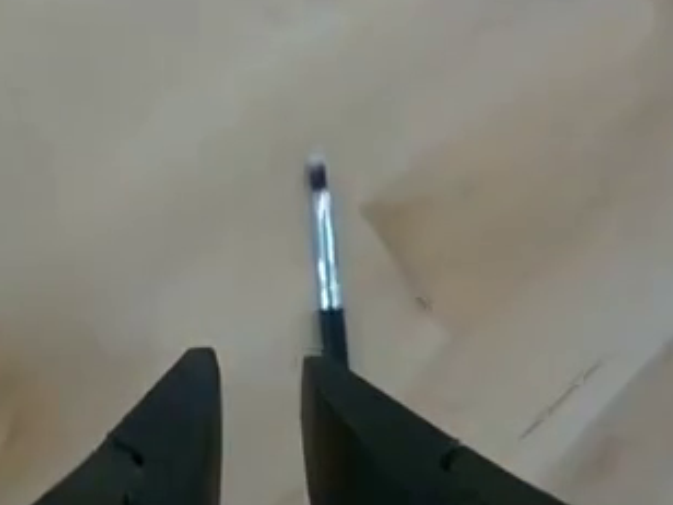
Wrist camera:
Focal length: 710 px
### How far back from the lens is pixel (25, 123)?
16.4 cm.

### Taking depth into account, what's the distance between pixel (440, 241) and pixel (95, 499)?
16.2 cm.

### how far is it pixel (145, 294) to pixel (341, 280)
5.4 cm.

